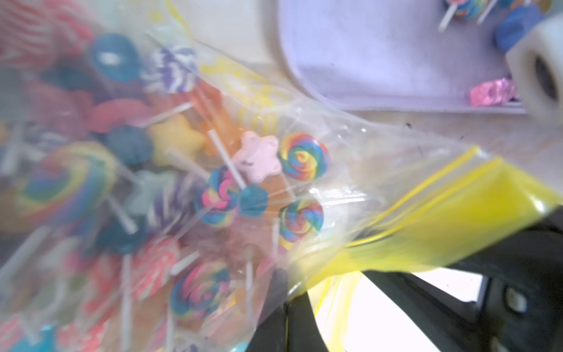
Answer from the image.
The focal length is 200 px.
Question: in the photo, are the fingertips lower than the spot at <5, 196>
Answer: yes

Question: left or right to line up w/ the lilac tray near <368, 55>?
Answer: right

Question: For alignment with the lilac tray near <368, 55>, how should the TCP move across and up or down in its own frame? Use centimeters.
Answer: 4.7 cm to the right and 9.2 cm up

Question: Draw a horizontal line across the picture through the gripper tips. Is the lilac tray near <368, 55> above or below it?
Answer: above

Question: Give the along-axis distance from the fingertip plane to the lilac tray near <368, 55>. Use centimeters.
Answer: about 6.0 cm

